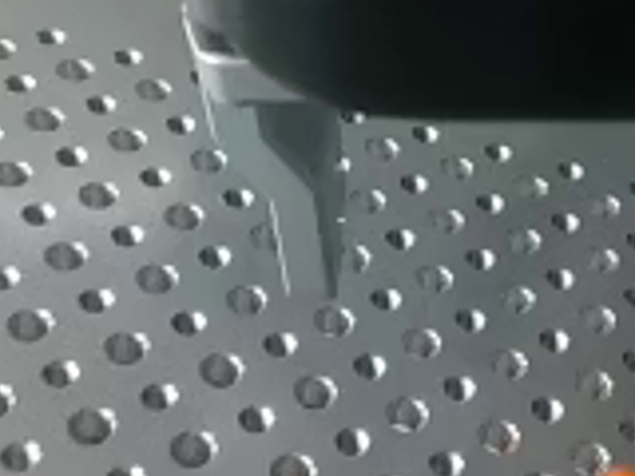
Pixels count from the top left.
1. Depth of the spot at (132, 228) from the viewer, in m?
0.281
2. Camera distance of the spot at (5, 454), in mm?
239
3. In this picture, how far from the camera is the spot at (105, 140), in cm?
29.9
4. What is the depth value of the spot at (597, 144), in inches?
12.7
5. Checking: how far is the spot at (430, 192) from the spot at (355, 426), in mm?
74
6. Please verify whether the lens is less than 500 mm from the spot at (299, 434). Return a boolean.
True
